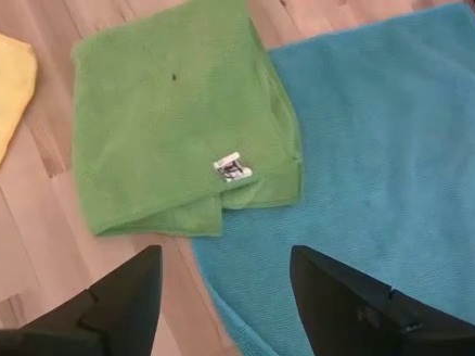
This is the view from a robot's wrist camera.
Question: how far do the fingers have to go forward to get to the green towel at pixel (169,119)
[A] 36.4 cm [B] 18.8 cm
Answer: [B] 18.8 cm

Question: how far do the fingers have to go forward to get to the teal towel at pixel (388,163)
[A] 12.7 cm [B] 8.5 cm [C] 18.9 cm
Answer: [C] 18.9 cm

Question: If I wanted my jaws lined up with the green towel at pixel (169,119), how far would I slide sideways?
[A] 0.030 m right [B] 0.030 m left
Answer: [B] 0.030 m left

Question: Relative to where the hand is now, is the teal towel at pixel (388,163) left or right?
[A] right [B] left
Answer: [A] right

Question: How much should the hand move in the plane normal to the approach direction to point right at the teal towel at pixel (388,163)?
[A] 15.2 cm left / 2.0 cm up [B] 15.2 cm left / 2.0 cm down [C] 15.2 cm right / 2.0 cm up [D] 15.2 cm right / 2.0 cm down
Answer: [D] 15.2 cm right / 2.0 cm down

